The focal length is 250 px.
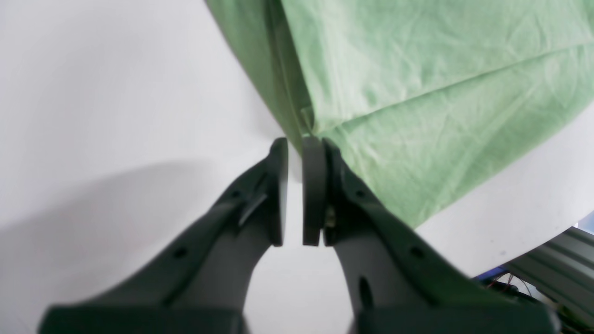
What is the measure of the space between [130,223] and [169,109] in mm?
74

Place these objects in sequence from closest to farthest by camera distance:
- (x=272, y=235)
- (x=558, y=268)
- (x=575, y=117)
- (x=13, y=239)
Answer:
(x=272, y=235)
(x=13, y=239)
(x=575, y=117)
(x=558, y=268)

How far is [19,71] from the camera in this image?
0.128 metres

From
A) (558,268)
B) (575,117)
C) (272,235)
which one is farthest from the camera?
(558,268)

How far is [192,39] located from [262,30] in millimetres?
39

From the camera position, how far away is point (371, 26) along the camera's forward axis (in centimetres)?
15.0

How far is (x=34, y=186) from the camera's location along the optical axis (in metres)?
0.140

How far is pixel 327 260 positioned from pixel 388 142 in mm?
93

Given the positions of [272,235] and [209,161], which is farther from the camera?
[209,161]

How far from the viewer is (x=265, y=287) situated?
0.177 metres

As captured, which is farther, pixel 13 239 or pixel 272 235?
pixel 13 239

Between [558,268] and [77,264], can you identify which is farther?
[558,268]

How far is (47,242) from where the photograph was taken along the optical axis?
5.80 inches

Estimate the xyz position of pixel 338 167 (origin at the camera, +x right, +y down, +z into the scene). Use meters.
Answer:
(0.014, -0.001, 0.096)

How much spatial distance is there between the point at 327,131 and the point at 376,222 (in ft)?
0.316

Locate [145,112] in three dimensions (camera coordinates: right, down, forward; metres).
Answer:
(-0.088, -0.033, 0.141)

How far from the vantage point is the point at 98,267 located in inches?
6.12

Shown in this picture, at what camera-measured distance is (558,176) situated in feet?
0.664

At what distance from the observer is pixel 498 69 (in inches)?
6.71

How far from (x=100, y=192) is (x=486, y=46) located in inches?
10.15

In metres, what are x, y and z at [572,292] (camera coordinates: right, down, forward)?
(0.274, 0.125, 0.248)

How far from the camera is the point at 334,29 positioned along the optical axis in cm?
14.3

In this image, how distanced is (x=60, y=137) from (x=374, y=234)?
0.171 meters
